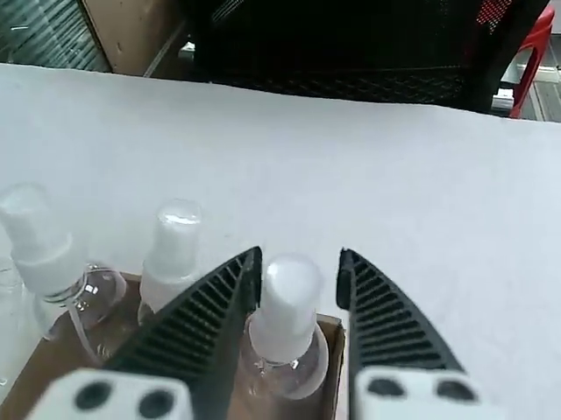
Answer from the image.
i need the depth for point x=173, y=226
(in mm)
about 141 millimetres
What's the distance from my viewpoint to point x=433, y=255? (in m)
about 0.310 metres
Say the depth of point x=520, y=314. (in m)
about 0.281 metres
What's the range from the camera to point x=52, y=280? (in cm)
about 18.0 centimetres
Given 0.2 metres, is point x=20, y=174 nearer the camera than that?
no
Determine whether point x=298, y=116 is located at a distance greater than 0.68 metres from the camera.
no
